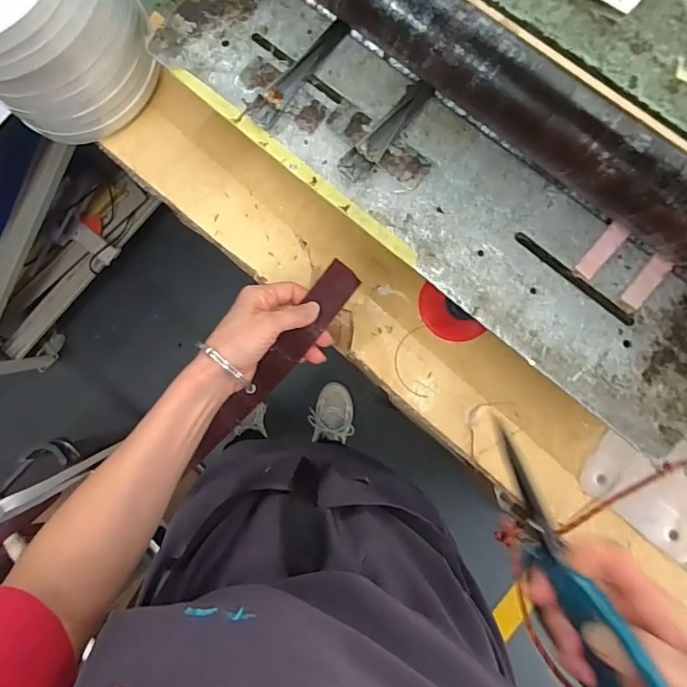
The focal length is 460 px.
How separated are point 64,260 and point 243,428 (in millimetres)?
583

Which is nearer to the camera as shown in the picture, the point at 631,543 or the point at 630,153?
the point at 630,153

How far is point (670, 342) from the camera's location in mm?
379

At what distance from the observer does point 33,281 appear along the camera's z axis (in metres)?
0.937

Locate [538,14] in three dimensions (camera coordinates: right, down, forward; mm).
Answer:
(90, -156, 213)

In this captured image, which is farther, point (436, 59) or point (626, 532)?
point (626, 532)

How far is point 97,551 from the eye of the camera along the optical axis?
0.302m

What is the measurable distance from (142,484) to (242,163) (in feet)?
1.011

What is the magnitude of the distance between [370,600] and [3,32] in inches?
17.85

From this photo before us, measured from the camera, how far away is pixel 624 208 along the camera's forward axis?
0.334 metres

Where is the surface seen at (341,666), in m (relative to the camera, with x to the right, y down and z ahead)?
(-0.005, 0.151, 0.246)

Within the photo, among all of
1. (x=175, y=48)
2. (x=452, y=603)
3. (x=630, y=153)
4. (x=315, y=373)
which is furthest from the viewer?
(x=315, y=373)

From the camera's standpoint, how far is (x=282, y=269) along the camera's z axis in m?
0.453

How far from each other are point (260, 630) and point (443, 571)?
24.3 centimetres

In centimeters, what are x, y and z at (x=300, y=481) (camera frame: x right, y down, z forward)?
(-4.9, 13.5, 48.7)

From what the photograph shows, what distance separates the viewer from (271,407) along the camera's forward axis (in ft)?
4.048

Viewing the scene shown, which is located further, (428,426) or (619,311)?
(428,426)

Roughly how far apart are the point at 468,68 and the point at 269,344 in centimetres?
24.7

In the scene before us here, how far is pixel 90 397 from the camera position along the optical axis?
1241 millimetres

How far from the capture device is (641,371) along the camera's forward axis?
378 millimetres

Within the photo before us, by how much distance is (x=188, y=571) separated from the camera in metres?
0.420

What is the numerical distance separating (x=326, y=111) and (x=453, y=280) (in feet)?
0.561

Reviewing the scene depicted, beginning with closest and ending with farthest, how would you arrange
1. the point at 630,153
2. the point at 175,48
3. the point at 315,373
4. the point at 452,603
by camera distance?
the point at 630,153 → the point at 175,48 → the point at 452,603 → the point at 315,373
